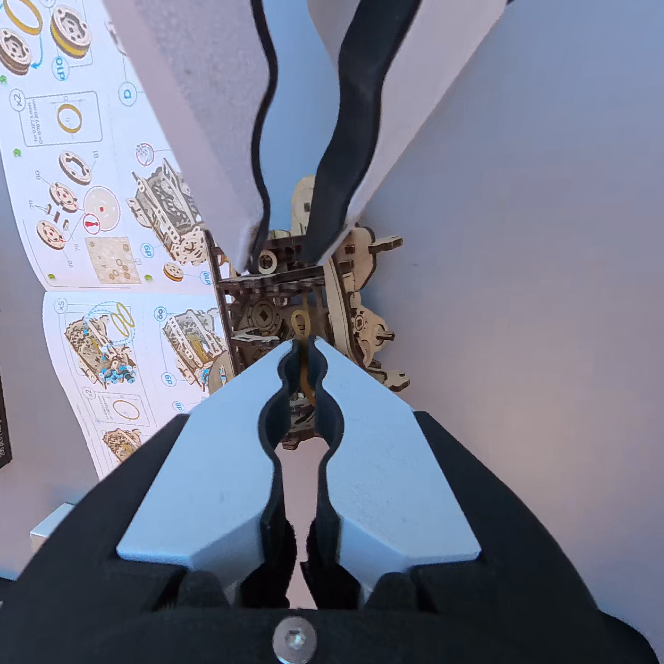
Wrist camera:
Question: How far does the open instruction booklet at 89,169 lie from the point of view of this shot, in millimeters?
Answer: around 203 mm

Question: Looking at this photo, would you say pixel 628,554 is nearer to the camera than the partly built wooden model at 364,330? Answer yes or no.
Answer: no

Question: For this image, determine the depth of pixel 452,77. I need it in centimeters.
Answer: around 8.3 cm

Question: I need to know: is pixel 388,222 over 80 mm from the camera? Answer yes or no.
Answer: yes

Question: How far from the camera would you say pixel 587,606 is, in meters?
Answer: around 0.055 m

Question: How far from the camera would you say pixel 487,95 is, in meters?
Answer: around 0.172 m

